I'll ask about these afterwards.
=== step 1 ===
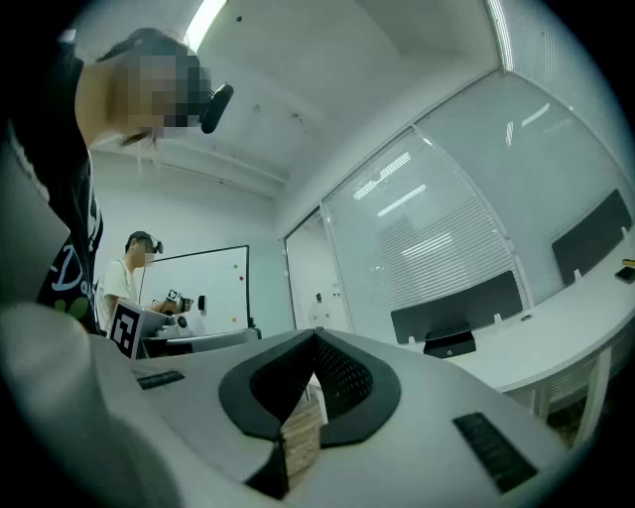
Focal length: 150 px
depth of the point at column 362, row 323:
111 centimeters.
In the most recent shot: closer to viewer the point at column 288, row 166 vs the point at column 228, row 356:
The point at column 228, row 356.
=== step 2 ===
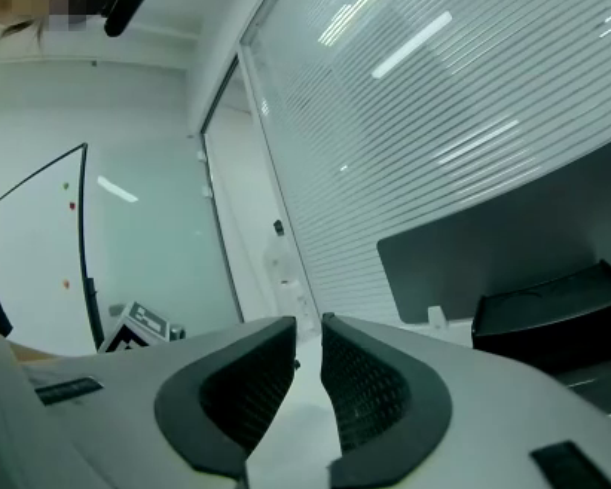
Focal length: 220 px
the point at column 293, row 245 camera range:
90 centimeters.
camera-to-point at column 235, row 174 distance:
178 centimeters.
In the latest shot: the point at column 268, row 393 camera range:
9 centimeters.
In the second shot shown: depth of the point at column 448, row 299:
46 centimeters.
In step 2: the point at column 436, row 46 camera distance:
36 centimeters.
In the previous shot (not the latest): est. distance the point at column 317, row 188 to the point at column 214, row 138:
188 centimeters.
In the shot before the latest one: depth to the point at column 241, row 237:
201 centimeters.
